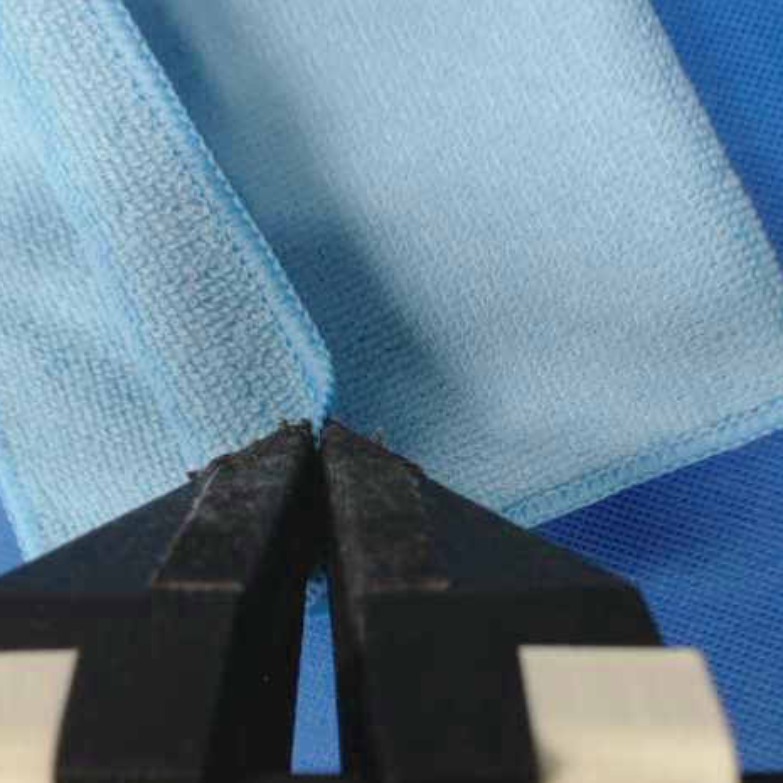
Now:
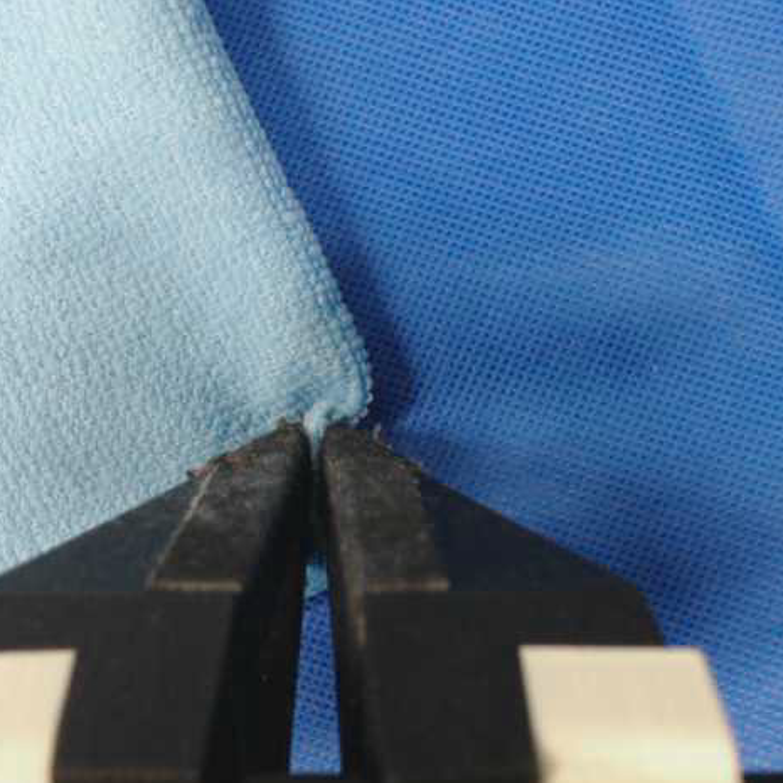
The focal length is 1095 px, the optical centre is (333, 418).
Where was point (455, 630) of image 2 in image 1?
on the gripper
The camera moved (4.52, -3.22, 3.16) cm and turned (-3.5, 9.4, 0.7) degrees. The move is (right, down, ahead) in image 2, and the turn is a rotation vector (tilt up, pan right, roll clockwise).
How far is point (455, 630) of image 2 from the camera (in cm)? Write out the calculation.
In image 1: it moves with the camera, so can't triangulate
Estimated depth ≈ 7.9 cm
